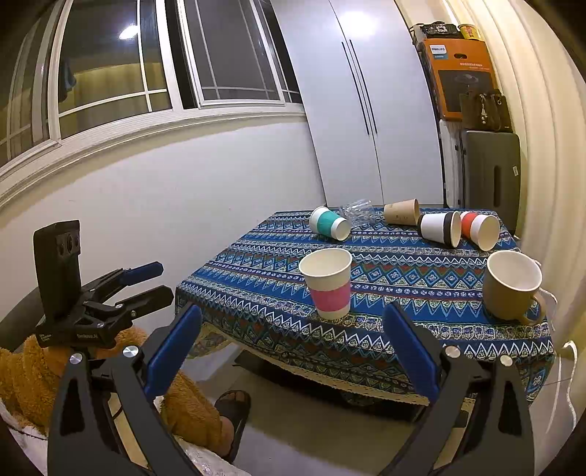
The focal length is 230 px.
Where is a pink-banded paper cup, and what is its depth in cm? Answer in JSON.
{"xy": [322, 280], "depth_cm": 28.7}
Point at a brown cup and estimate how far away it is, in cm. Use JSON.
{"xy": [401, 212], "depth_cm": 50.5}
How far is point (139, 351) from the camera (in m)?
0.066
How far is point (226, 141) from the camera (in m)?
1.034
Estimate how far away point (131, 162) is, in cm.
64.8
